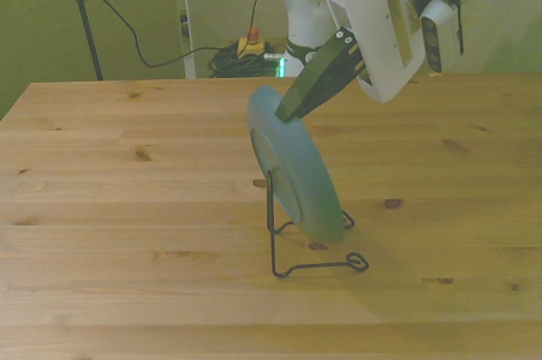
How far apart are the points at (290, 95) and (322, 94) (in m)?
0.031
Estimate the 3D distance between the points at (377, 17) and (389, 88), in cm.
10.8
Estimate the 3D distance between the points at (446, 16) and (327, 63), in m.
0.120
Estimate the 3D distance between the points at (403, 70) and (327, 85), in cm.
10.6
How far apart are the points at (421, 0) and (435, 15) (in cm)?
2.6
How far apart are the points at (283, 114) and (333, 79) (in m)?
0.059
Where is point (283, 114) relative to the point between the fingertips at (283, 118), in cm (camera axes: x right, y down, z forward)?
-0.1, -0.4, -0.7
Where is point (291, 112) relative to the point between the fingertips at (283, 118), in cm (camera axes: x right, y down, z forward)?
0.7, -0.6, -1.2
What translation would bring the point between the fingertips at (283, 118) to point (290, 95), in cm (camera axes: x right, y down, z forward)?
0.7, -2.2, -0.4
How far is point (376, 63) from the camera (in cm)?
46.2
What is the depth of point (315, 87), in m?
0.438
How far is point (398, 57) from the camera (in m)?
0.480
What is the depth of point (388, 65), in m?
0.478
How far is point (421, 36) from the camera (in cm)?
48.4
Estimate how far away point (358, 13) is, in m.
0.404
